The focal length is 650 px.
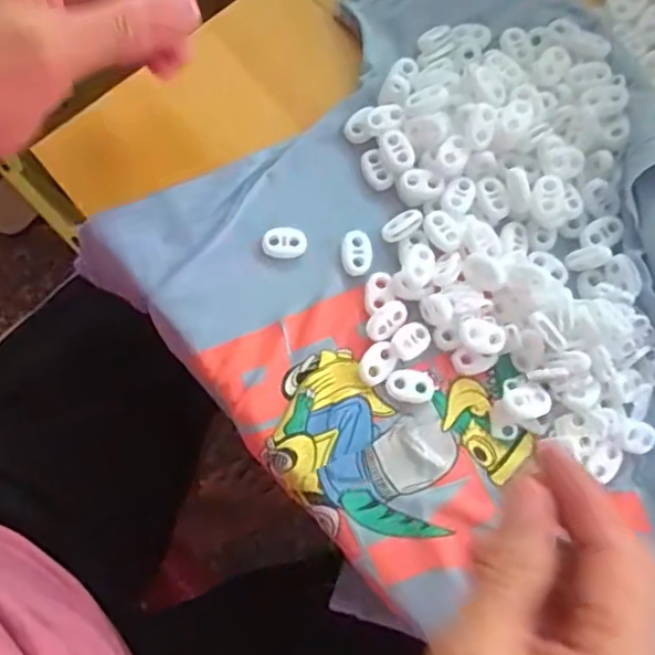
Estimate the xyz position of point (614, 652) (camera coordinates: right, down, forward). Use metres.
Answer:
(0.086, 0.097, 0.196)

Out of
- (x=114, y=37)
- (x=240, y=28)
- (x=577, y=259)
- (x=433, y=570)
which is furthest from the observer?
(x=240, y=28)

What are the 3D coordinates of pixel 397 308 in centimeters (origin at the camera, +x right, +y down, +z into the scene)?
(3.4, -0.9, 31.7)

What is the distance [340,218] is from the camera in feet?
1.100

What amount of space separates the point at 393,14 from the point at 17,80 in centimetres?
21.1

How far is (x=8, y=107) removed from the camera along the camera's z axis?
26.4 cm

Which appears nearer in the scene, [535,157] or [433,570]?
[433,570]

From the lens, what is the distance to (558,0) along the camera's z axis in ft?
1.183

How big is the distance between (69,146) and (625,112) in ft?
0.963

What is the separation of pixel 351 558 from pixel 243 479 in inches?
20.56

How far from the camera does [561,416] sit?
31.1 centimetres

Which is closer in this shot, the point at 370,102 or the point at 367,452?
the point at 367,452

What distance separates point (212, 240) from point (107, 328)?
0.513ft

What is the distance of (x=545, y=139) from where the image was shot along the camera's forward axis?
12.87 inches

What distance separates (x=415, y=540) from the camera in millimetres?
299

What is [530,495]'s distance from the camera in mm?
232

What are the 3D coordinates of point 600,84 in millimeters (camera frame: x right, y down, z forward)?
(138, -123, 335)

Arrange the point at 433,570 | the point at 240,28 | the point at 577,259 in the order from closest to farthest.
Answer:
the point at 433,570 < the point at 577,259 < the point at 240,28

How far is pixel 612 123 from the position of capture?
330mm

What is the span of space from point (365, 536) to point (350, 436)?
4.6 cm

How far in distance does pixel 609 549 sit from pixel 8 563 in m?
0.308

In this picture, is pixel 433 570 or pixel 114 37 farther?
pixel 433 570

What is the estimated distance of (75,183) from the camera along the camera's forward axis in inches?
14.82
